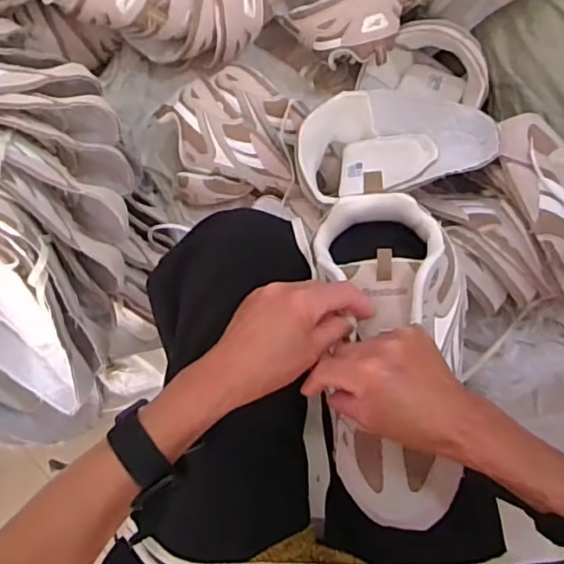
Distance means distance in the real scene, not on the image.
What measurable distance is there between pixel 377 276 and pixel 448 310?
0.062 m

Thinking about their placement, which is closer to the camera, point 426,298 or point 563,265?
point 426,298

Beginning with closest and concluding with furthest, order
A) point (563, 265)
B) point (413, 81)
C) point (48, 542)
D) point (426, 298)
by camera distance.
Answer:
point (48, 542), point (426, 298), point (563, 265), point (413, 81)

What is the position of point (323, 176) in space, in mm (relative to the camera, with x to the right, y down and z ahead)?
(59, -149, 824)

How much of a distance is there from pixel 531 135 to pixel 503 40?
20.8 centimetres

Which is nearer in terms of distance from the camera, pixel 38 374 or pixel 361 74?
pixel 38 374

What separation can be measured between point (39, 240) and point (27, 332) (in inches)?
5.58

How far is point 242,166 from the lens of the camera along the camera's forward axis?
31.10 inches

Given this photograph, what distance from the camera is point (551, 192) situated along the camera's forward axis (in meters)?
0.633

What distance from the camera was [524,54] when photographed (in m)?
0.786

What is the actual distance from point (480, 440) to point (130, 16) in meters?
0.664

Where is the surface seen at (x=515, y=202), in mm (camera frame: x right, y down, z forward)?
(263, -89, 654)

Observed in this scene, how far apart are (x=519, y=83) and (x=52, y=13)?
2.125 feet

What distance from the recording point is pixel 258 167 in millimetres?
785

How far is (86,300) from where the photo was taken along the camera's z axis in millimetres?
711

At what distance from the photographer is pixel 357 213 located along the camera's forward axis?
46.5 cm

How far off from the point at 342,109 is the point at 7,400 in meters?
0.579

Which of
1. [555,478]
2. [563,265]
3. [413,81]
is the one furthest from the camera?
[413,81]

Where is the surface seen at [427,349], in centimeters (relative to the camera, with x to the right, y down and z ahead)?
(9.6, 4.4, 38.4)

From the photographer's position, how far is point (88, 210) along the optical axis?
68.9 centimetres

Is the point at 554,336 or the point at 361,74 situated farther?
the point at 361,74

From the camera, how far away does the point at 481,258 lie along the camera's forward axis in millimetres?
672

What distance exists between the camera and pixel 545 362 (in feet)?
2.375
